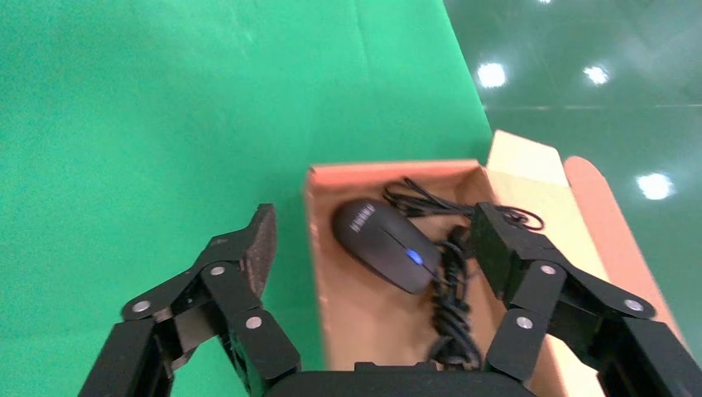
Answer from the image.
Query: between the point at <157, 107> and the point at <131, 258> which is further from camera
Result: point at <157, 107>
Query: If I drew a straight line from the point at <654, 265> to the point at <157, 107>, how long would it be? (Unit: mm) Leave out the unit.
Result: 610
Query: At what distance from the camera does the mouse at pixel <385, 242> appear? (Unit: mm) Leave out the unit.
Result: 321
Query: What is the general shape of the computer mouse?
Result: An elongated oval
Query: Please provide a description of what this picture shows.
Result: A black robotic gripper is positioned over an open cardboard box containing a computer mouse and black cable, set against a green surface with a glossy dark green floor beyond.
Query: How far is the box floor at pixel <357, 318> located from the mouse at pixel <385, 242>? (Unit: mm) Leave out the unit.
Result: 72
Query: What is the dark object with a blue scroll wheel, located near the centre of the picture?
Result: A computer mouse
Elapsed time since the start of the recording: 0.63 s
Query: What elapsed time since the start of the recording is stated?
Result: The stated elapsed time is 0.63 s.
